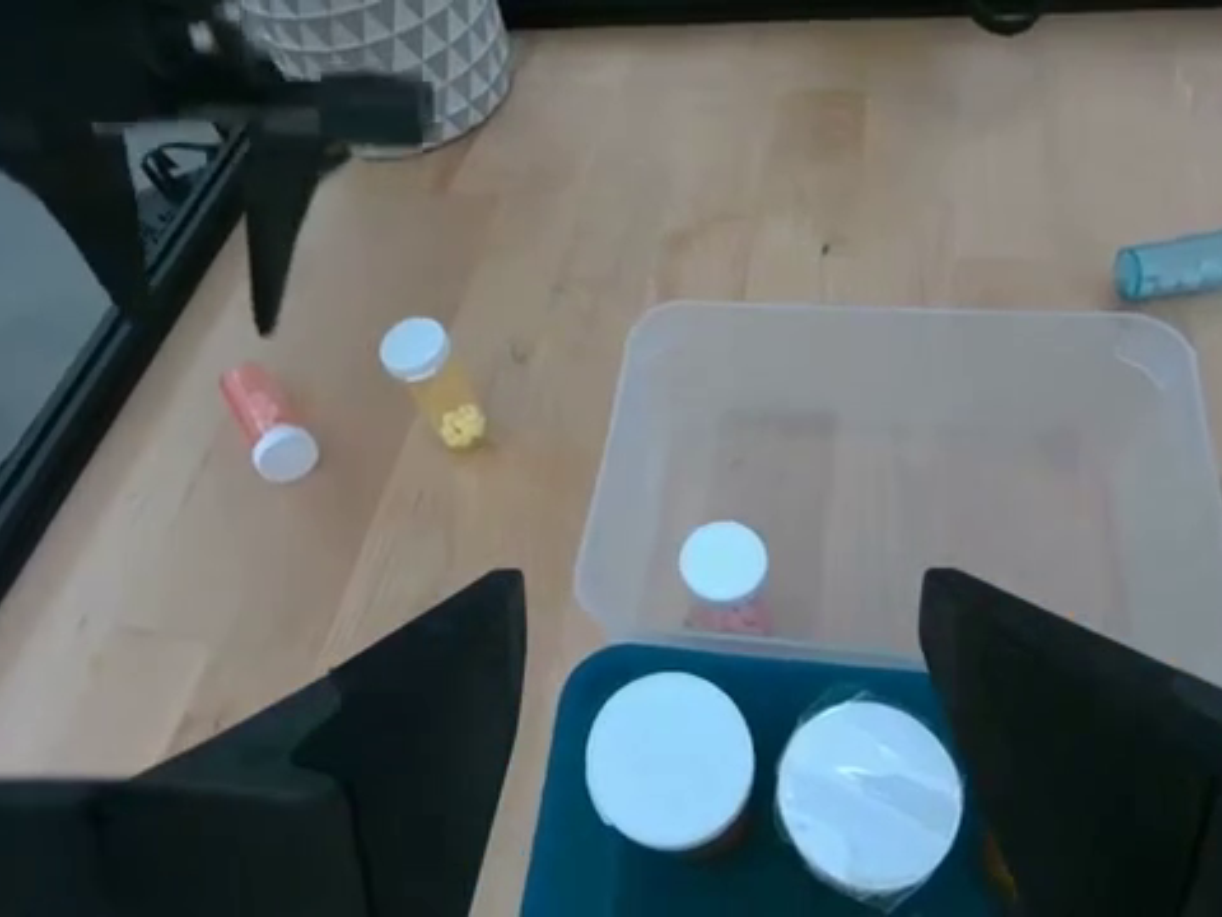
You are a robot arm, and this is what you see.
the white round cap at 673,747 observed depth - 21.6 cm
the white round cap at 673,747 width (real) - 4.4 cm
